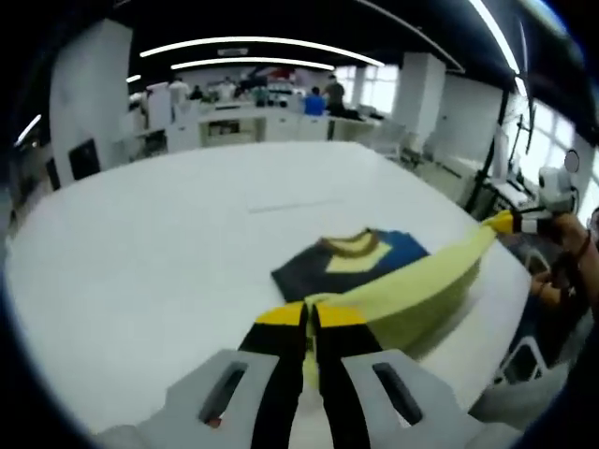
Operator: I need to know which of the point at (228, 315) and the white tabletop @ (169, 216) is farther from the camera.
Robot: the white tabletop @ (169, 216)
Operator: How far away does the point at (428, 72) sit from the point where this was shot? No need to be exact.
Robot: about 272 cm
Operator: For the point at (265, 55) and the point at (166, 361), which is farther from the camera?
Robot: the point at (265, 55)
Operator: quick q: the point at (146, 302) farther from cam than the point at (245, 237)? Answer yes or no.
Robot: no
